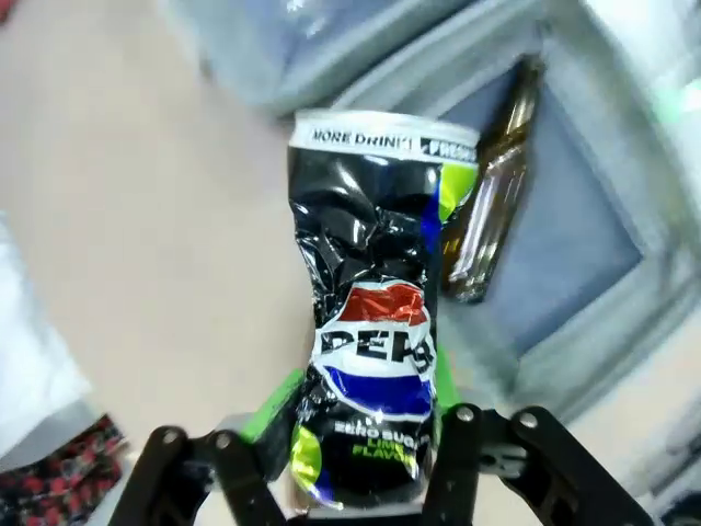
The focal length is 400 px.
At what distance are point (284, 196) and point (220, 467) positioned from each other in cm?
25.6

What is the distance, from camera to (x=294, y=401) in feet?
0.42

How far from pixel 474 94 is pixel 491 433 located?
27.3 cm

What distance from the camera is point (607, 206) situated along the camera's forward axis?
0.29m

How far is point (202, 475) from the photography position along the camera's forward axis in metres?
0.10

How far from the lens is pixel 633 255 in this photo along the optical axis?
0.30 metres

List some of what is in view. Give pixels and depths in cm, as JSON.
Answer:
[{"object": "can", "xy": [372, 361], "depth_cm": 11.5}]

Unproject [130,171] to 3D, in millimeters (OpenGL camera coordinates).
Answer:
(-209, 93, -330)

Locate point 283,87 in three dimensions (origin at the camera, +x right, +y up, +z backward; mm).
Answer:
(-42, 113, -226)

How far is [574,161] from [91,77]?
47.6 cm

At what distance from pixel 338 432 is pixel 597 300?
11.57 inches

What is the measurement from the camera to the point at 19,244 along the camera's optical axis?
35.8 centimetres

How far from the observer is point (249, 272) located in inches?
13.14

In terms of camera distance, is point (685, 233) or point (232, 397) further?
point (232, 397)

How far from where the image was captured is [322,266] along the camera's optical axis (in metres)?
0.12

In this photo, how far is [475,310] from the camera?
315mm

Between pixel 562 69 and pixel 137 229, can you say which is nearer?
pixel 562 69

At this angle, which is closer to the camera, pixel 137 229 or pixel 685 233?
pixel 685 233
